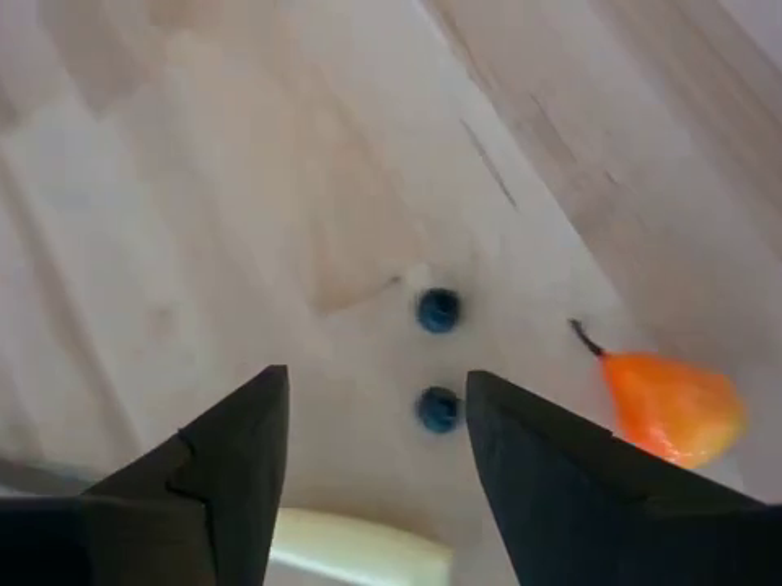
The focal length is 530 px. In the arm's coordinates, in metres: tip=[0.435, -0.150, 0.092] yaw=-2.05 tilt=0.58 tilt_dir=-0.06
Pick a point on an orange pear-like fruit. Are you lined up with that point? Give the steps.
Orange pear-like fruit: pixel (667, 407)
Where the gripper would land: (416, 390)
Error right in the image ≈ 0.069 m
Error up in the image ≈ -0.005 m
Image right, in the arm's axes = (cos(yaw), sin(yaw)) = (cos(-2.05), sin(-2.05)) = (-0.461, -0.887)
Image up, in the arm's axes = (-sin(yaw), cos(yaw)) = (0.887, -0.461)
Move = error right · image right + error up · image up = 0.069 · (-0.461, -0.887) + (-0.005) · (0.887, -0.461) = (-0.036, -0.059) m
New position = tip + move = (0.435, -0.150) + (-0.036, -0.059) = (0.399, -0.209) m
Length of the move = √((-0.036)² + (-0.059)²) = 0.069 m
Lined up (within 0.02 m)? 0.069 ≥ 0.02, so no
